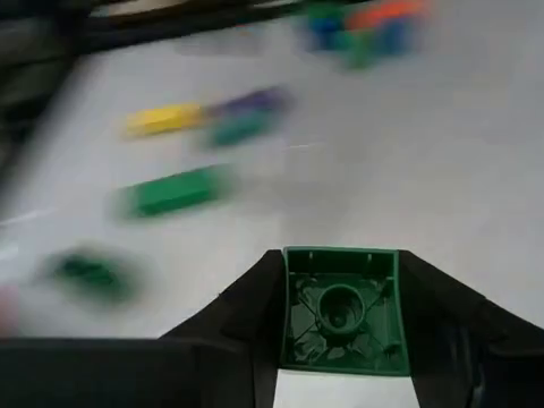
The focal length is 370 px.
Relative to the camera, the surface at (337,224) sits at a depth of 11.2 in.
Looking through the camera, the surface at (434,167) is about 11.6 in away.
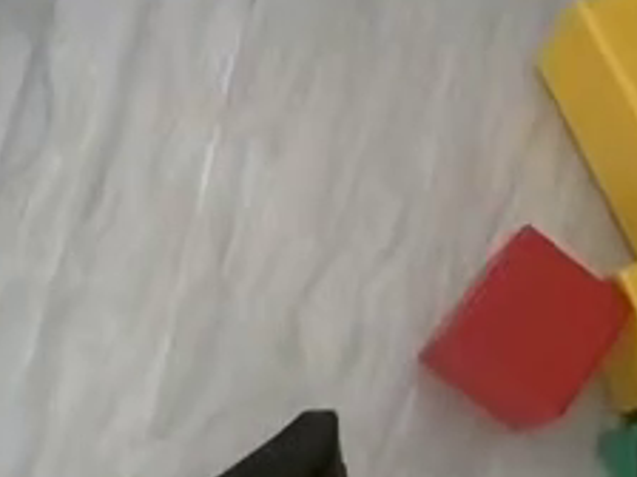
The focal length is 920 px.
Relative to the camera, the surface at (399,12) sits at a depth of 9.5 in.
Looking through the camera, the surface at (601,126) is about 8.6 in away.
